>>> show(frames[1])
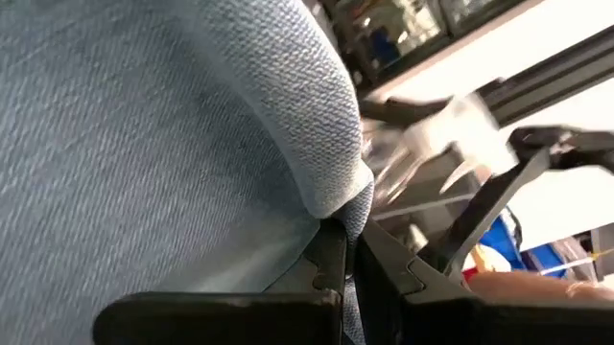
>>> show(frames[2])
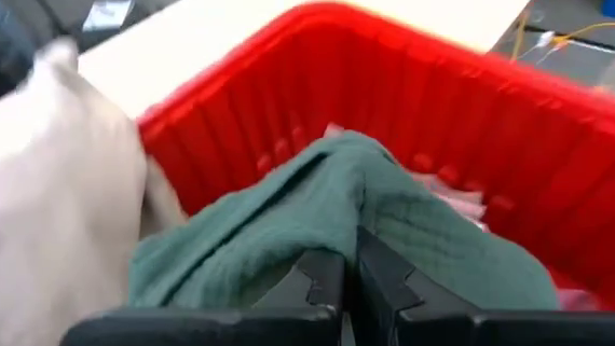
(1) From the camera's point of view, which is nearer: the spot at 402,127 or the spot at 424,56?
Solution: The spot at 424,56.
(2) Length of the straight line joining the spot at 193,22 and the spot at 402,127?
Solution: Approximately 66.2 centimeters.
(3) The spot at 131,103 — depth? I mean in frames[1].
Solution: Approximately 9.4 centimeters.
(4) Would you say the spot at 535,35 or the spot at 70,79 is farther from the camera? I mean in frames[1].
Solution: The spot at 535,35.
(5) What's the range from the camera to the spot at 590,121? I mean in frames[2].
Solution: Approximately 25.6 centimeters.
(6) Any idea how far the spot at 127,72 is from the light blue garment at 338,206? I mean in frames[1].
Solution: Approximately 7.4 centimeters.
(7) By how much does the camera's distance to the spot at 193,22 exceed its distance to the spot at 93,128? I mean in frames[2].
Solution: Approximately 62.0 centimeters.
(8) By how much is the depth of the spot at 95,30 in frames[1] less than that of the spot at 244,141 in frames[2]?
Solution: 27.6 centimeters.
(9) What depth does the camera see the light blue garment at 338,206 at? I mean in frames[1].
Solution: Approximately 9.5 centimeters.
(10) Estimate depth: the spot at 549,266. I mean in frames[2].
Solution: Approximately 37.3 centimeters.
